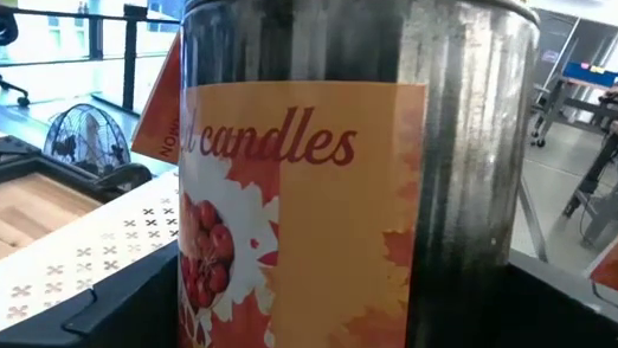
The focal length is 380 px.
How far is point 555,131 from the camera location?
16.352ft

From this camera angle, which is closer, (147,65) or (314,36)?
(314,36)

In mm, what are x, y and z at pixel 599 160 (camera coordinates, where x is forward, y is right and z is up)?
(3221, 2418, 112)

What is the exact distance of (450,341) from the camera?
65 millimetres

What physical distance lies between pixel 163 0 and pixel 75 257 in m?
5.22

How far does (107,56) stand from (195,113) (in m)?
4.51

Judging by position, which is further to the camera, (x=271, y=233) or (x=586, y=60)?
(x=586, y=60)

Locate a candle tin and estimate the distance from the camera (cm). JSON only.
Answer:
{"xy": [352, 198], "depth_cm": 5.8}

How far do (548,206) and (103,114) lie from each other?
3.69m

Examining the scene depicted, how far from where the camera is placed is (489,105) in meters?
0.06

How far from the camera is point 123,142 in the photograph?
5.750 ft

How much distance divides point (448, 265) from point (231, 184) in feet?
0.12

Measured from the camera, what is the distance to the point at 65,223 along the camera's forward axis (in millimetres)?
427

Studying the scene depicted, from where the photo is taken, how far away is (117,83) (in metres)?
3.46

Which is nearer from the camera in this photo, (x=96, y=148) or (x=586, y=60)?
(x=96, y=148)

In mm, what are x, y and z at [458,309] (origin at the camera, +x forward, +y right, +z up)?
(65, 26, -23)

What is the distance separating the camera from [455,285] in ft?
0.21

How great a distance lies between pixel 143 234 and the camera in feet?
0.67
